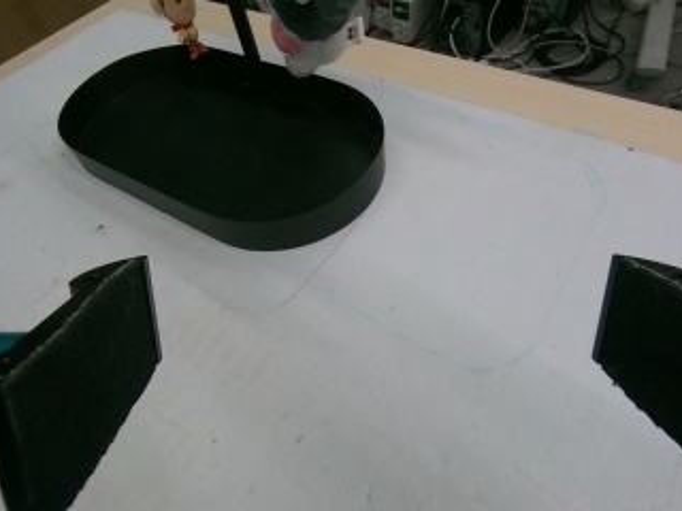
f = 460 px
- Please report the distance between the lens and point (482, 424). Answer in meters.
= 0.224
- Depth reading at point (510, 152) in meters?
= 0.332
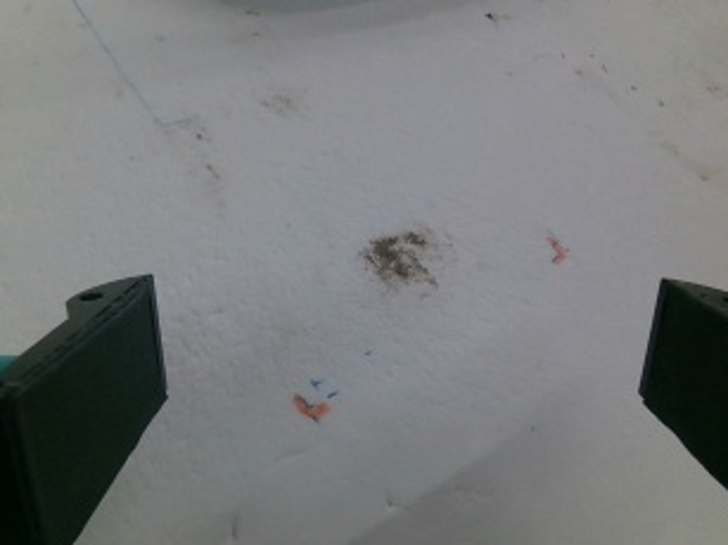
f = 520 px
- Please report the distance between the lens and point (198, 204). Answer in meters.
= 0.154
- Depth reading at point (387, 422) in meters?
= 0.131
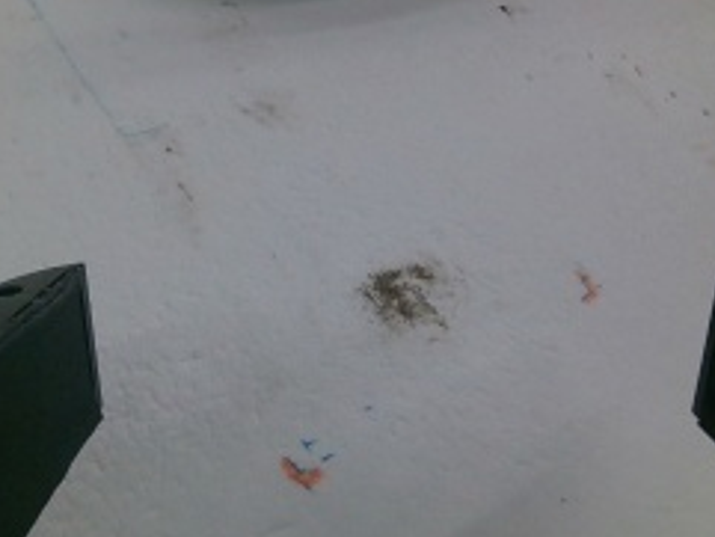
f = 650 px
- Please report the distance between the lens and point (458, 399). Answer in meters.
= 0.156
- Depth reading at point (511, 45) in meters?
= 0.253
